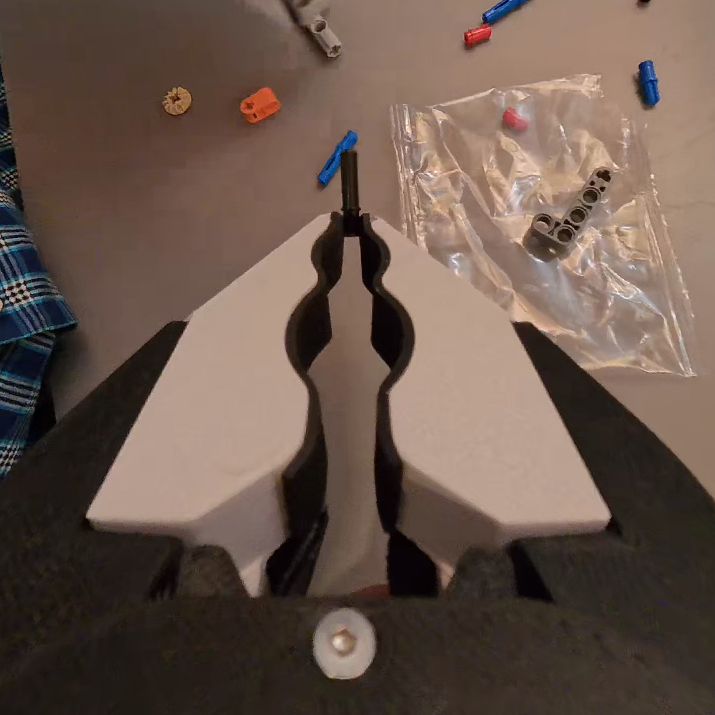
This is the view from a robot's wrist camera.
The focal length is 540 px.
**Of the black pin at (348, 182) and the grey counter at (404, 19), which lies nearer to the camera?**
black pin

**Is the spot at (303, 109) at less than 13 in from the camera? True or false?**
true

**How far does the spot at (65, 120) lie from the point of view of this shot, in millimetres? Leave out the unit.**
232

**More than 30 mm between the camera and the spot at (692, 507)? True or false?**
true

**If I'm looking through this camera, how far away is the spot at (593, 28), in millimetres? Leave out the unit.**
192

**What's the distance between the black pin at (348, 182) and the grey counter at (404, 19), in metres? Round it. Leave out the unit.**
0.12

